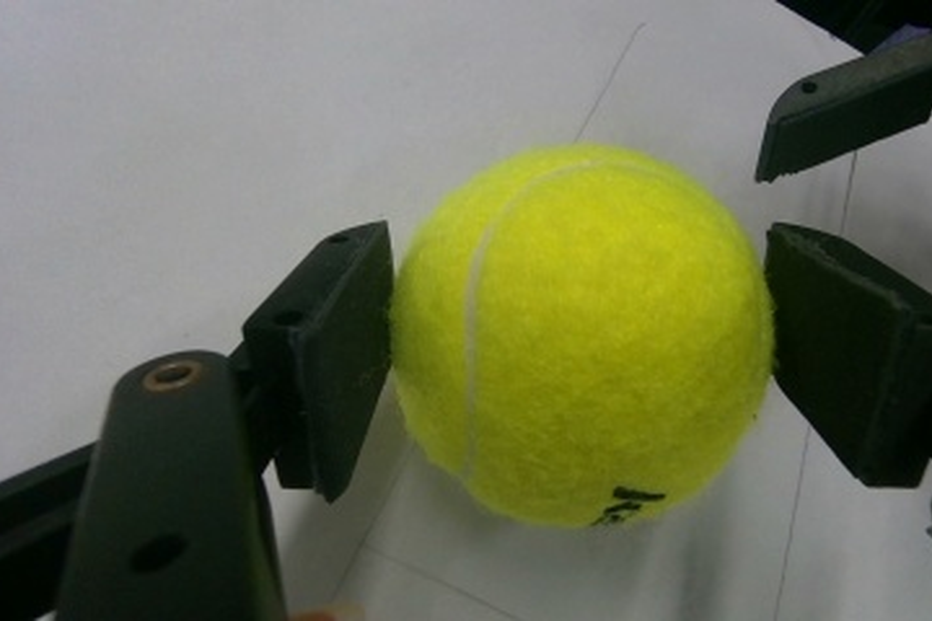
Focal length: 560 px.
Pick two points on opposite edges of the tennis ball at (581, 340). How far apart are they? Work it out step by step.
True size ≈ 5.4 cm
Endpoints: (581, 146), (581, 523)
Apparent size = 523 - 146 = 377 px
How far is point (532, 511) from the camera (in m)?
0.076
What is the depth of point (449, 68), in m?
0.165
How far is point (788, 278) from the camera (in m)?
0.100
